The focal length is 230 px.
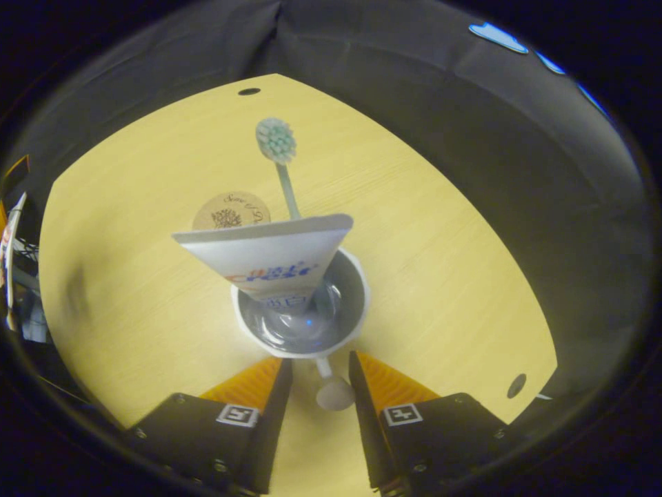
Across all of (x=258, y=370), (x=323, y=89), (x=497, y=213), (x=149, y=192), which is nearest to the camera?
(x=258, y=370)

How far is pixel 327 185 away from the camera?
0.290 meters

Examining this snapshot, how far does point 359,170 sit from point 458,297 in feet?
0.814

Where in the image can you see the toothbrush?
[276, 141]

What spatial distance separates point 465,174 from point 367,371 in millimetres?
402

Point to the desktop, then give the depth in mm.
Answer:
[446,276], 263 mm

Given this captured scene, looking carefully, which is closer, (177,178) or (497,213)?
(177,178)

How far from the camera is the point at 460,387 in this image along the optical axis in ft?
0.638

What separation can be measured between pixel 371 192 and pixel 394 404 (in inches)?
11.16

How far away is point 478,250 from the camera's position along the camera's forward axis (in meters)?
0.294

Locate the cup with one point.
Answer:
(356, 304)

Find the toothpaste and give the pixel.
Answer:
[270, 258]

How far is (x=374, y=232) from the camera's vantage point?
0.272m

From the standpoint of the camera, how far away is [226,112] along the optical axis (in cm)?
34.4

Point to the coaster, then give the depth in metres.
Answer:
[232,210], 0.247 metres

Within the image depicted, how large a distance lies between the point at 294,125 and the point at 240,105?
0.560ft

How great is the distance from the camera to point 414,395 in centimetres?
8.2

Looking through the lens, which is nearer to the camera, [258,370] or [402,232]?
[258,370]

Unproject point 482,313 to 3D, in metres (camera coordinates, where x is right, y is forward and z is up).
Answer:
(0.215, 0.247, -0.102)

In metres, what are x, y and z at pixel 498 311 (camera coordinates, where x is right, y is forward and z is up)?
(0.256, 0.252, -0.105)

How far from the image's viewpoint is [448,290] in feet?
0.835

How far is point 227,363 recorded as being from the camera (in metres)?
0.176
